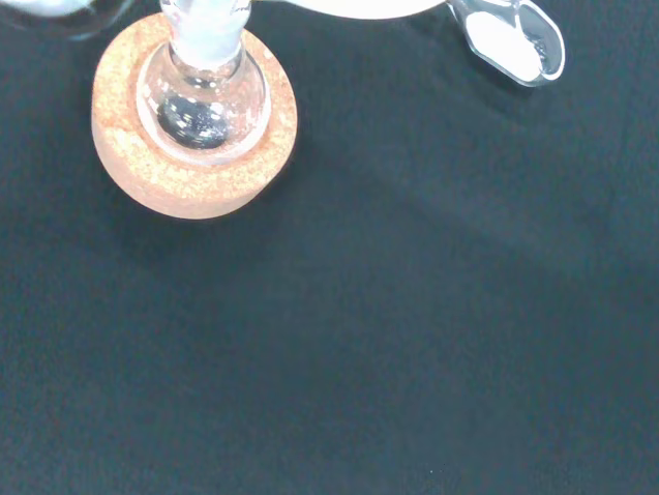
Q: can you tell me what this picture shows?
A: a clear glass flask sits in a round cork stand on a dark surface, with a clear scoop-like piece holding something white at the top right and other pale or clear items cut off along the top edge.
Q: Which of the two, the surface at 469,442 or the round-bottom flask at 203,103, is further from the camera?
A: the surface at 469,442
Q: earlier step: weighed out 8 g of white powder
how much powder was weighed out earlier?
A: 8 g
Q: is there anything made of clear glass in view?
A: yes, there's a clear glass vessel near the top left.
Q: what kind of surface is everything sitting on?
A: it's a plain, dark surface that looks almost black.
